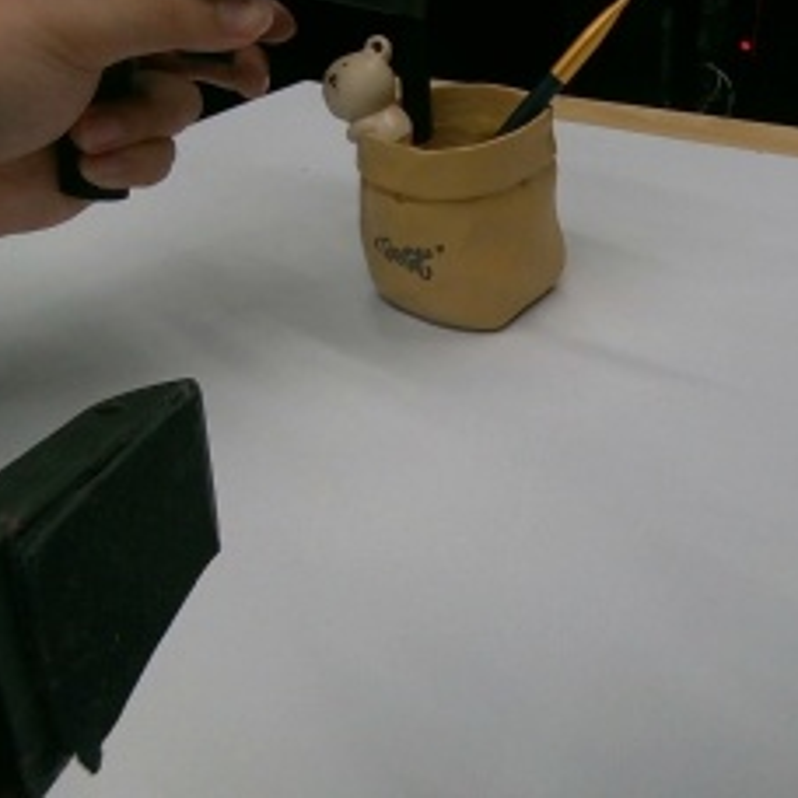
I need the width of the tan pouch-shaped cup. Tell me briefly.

Around 3.0 inches across.

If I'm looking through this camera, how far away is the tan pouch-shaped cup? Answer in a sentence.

The tan pouch-shaped cup sits about 11.0 inches away.

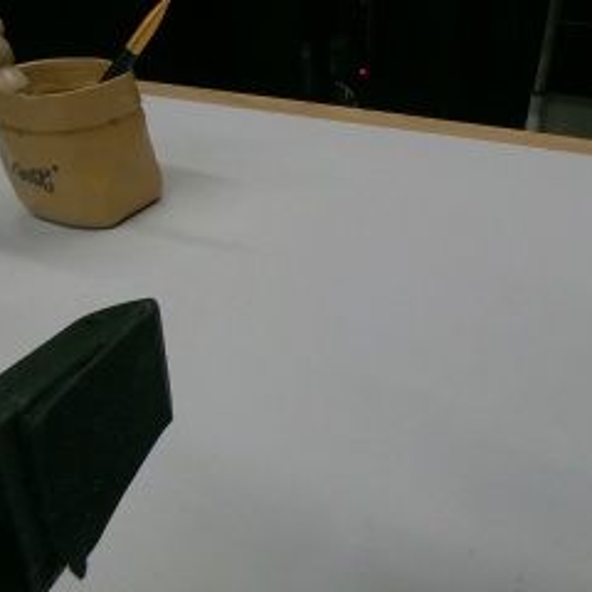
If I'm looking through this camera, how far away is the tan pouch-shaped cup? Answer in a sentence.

The tan pouch-shaped cup sits about 11.0 inches away.

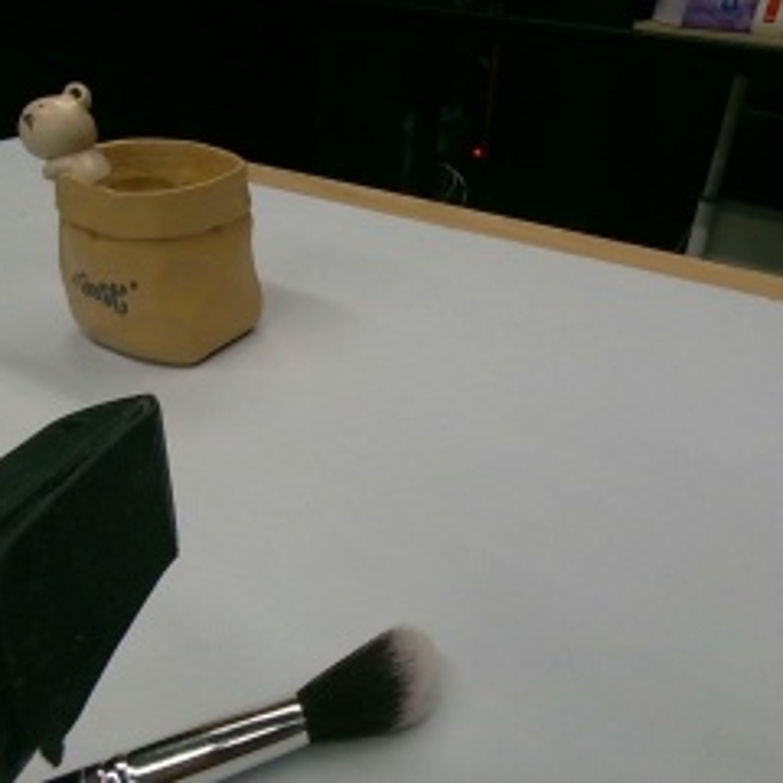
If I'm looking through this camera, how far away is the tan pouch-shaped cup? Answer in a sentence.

The tan pouch-shaped cup sits about 10.9 inches away.

